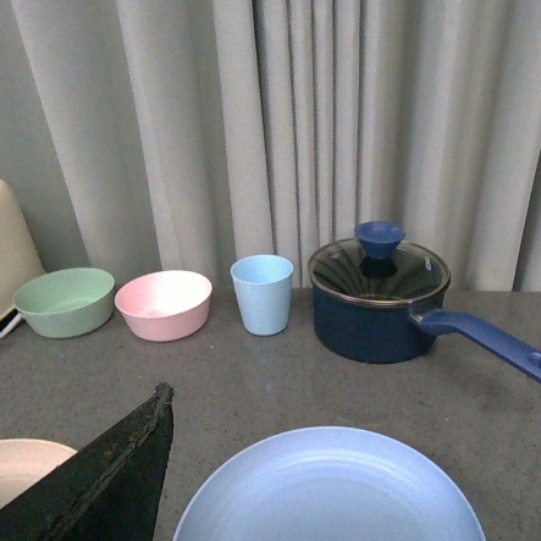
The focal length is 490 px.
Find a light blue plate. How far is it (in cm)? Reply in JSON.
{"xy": [330, 513], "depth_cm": 38.5}
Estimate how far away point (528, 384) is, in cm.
53.6
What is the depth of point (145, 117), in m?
0.575
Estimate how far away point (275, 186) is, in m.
0.630
